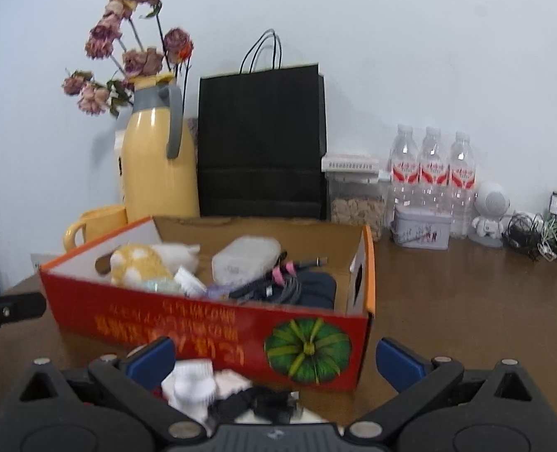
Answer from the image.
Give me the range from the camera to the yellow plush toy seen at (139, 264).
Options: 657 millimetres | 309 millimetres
309 millimetres
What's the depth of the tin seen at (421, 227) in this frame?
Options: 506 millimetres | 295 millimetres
506 millimetres
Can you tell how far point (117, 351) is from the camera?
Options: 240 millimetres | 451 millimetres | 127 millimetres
240 millimetres
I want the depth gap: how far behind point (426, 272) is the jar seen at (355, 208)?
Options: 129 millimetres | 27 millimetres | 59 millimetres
129 millimetres
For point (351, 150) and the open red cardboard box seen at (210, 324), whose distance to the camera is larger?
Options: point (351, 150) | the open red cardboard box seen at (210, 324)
point (351, 150)
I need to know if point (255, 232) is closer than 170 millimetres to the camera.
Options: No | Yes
No
